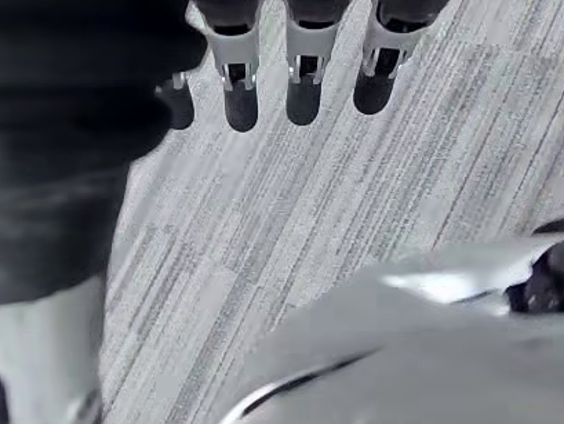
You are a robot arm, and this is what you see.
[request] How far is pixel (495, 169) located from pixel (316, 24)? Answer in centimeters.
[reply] Approx. 53.1 centimeters
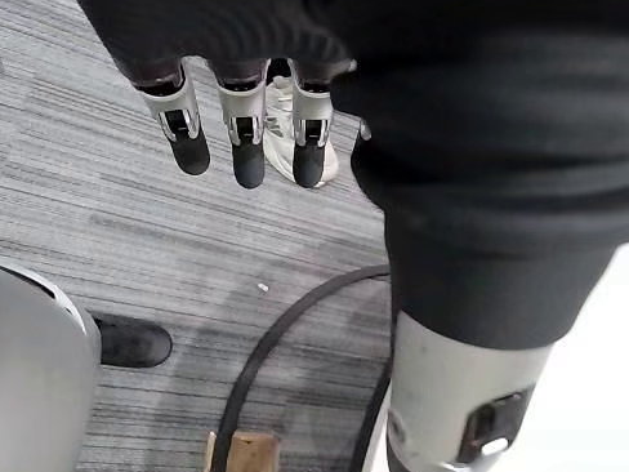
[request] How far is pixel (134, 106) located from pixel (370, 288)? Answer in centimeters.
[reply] Approx. 48.8 centimeters
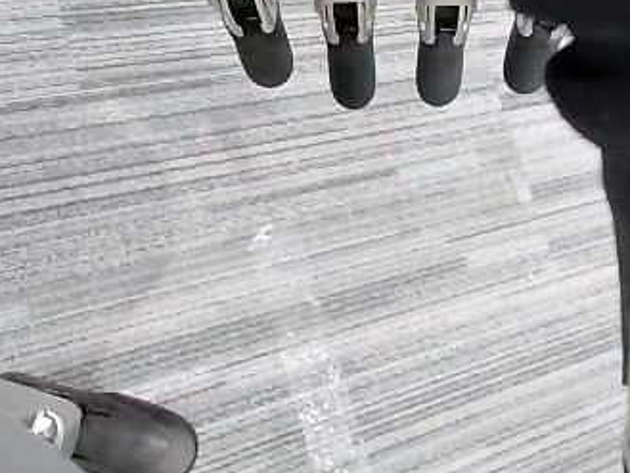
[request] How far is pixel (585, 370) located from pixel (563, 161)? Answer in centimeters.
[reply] Approx. 24.8 centimeters
